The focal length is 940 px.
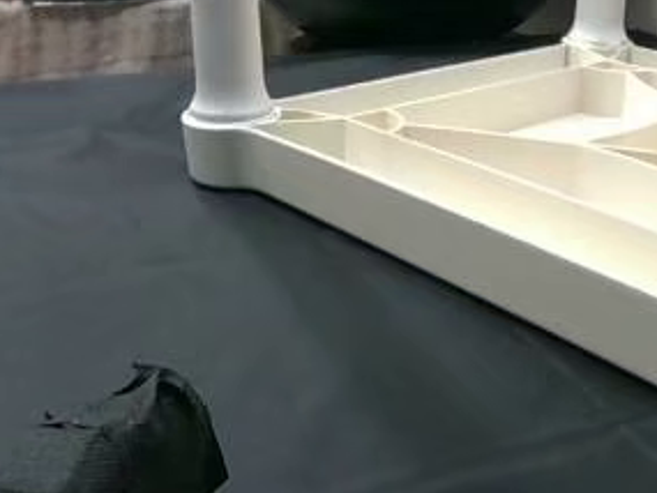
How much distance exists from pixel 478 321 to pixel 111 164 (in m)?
0.278

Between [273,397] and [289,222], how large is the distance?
0.544ft

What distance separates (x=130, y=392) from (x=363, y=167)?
439 millimetres

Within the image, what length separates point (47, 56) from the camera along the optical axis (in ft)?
3.578

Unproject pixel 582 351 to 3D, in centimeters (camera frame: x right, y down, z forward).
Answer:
(9.9, 4.1, 35.9)

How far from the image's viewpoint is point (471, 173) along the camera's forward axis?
1.507 ft

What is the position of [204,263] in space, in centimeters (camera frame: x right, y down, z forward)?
(-5.6, 0.9, 44.3)

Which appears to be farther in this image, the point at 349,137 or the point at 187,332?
the point at 349,137

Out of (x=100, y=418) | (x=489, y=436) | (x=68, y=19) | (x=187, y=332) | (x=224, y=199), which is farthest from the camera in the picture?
(x=68, y=19)

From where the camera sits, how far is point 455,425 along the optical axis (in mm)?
315

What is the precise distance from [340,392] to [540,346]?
84mm

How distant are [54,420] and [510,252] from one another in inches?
12.34

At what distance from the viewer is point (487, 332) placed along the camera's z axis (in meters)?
0.374

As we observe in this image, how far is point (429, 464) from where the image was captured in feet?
0.967

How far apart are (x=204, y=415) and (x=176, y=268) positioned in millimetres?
343

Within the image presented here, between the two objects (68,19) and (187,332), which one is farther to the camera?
(68,19)

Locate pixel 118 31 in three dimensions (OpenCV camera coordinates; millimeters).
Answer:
(-228, -236, 1099)

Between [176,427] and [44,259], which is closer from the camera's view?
[176,427]

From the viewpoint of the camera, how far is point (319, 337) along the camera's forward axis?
37.4 cm

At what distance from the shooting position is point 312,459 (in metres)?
0.300

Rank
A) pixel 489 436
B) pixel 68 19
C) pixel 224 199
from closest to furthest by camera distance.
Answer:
pixel 489 436
pixel 224 199
pixel 68 19

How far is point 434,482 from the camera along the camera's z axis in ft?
0.938

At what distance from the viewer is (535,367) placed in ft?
1.142
